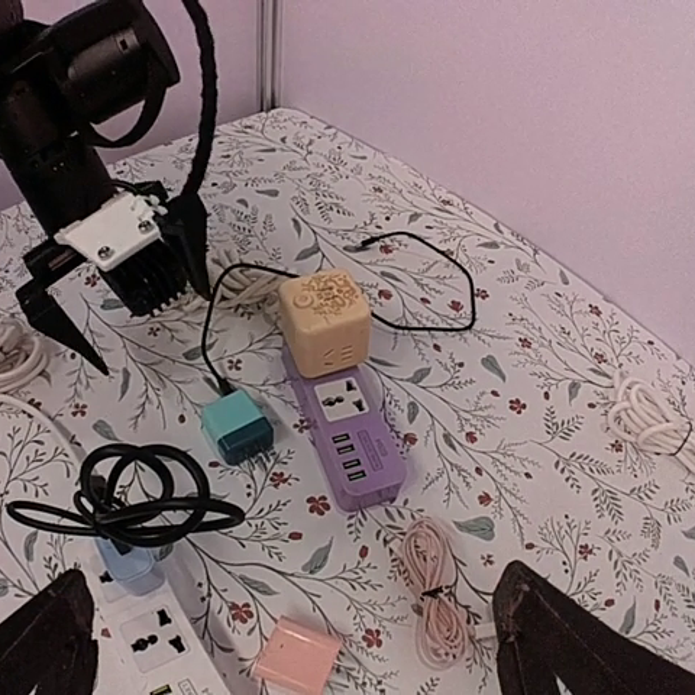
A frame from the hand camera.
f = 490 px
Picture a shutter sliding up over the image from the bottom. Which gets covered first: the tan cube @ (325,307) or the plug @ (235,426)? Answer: The plug.
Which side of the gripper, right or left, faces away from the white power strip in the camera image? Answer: Right.
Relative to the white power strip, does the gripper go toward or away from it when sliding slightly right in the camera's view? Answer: Away from.
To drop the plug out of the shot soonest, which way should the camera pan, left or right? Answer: Right.
